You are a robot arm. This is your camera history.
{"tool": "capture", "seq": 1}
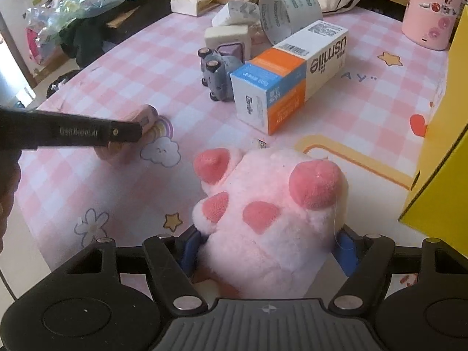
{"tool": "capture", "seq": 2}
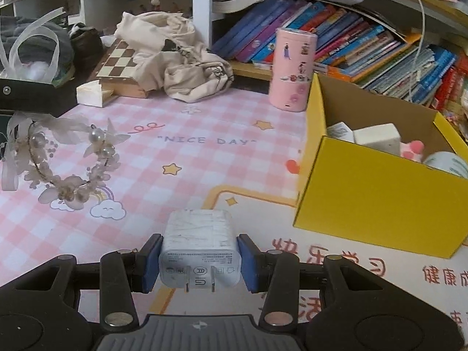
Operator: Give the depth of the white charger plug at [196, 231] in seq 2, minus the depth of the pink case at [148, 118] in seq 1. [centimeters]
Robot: -12.0 cm
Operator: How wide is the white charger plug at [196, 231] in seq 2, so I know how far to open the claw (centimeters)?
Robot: 3.4 cm
